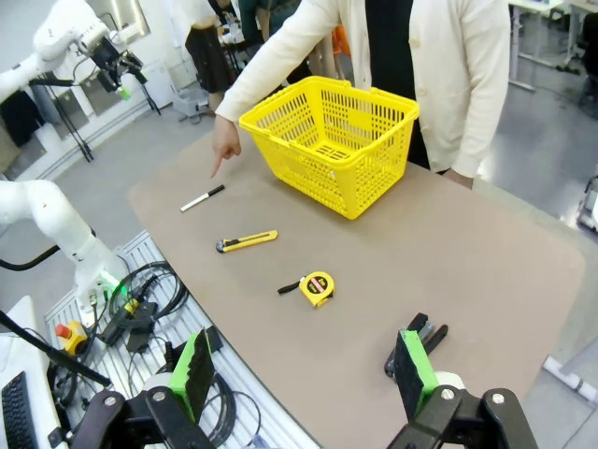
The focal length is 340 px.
> When the tape measure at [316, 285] is moved over to the basket at [333, 139], does it end up farther from the camera or closer to it? Answer in JSON.
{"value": "farther"}
> Going by the picture alone, is the tape measure up or down from the basket at [333, 139]? One word. Answer in JSON.
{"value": "down"}
> Is the basket at [333, 139] thinner than 820 mm across? Answer in JSON.
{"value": true}
